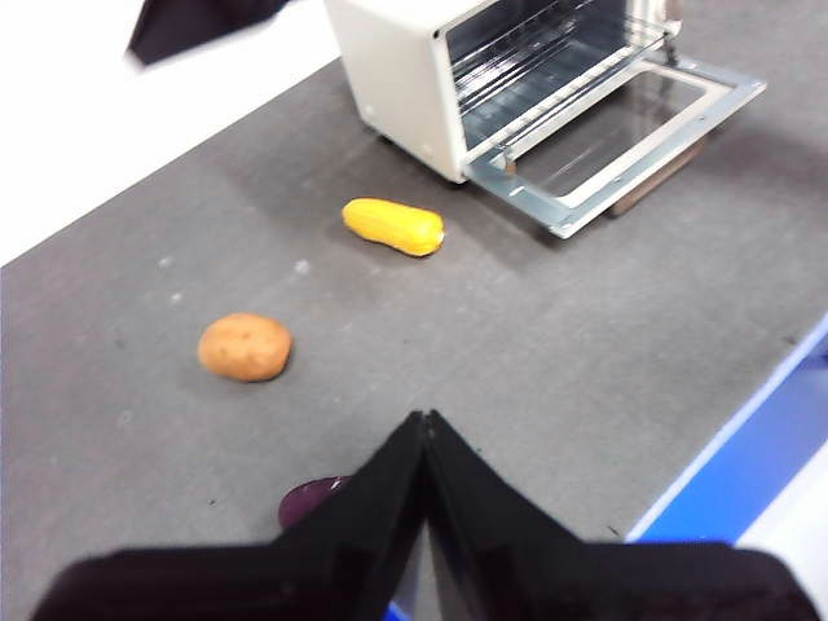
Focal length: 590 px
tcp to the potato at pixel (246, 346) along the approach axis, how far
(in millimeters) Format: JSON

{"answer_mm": 386}

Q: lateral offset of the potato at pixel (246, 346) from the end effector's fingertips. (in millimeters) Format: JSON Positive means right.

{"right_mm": -163}

